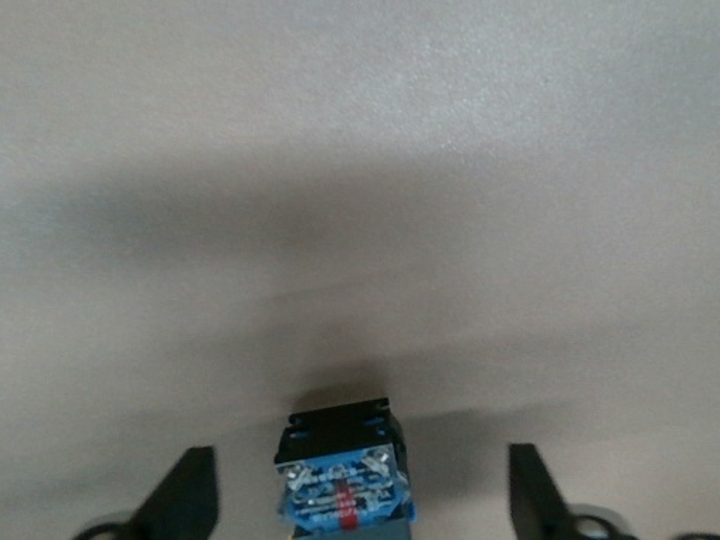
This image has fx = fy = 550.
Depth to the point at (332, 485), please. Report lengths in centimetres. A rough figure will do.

15 centimetres from the camera.

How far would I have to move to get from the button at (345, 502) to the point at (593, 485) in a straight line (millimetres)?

It comes to 85 millimetres.

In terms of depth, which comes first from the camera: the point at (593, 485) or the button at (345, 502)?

That would be the button at (345, 502).

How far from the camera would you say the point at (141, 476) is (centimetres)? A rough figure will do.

The depth is 18 centimetres.

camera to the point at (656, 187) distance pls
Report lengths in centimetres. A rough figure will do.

Close to 16 centimetres.

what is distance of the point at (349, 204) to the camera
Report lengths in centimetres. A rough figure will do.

I'd estimate 16 centimetres.

